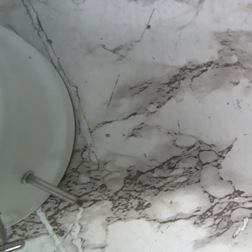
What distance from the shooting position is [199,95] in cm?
15.3

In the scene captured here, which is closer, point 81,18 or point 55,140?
point 55,140

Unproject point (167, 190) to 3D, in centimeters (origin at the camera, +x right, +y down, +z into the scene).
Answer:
(2.8, 4.0, 15.1)

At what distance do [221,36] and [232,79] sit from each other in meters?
0.029

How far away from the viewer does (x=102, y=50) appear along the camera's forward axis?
0.165 meters

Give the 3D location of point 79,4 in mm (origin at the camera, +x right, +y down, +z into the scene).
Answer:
(-27, -73, 170)

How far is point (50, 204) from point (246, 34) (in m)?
0.168

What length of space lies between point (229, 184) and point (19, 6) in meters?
0.171

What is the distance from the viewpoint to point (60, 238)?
0.520 ft

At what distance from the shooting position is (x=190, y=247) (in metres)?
0.145

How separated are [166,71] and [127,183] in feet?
0.244

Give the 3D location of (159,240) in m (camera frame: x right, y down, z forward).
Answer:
(0.022, 0.071, 0.149)

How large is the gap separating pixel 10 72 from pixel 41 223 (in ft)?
0.290

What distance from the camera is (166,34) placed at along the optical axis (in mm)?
160

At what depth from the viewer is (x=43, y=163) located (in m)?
0.138

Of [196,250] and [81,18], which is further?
[81,18]

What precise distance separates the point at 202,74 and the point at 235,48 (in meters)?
0.030

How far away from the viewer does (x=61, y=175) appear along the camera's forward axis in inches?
6.09

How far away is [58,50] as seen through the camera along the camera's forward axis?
169 millimetres

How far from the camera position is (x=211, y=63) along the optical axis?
0.154 m
